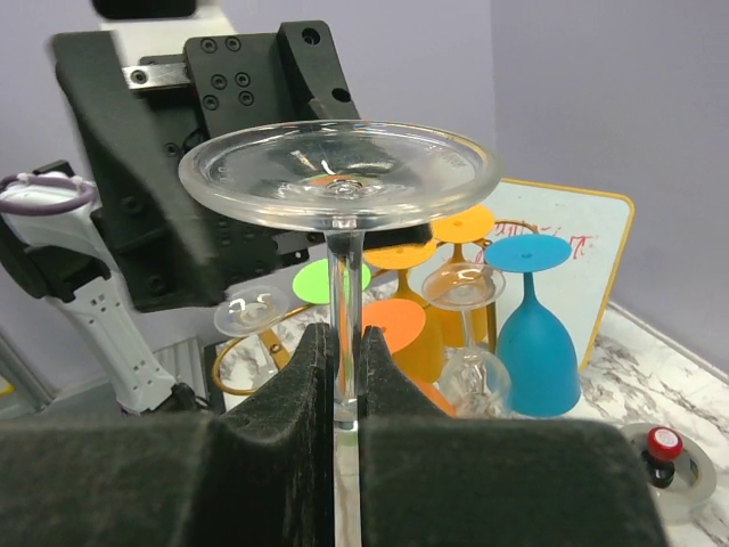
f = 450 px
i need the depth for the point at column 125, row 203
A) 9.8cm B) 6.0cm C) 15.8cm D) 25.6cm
C

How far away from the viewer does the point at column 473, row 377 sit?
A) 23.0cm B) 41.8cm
B

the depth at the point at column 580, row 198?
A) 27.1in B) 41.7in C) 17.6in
A

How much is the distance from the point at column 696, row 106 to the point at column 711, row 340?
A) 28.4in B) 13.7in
B

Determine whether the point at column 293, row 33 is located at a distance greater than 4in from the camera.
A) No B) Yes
B

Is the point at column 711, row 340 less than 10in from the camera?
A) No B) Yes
A

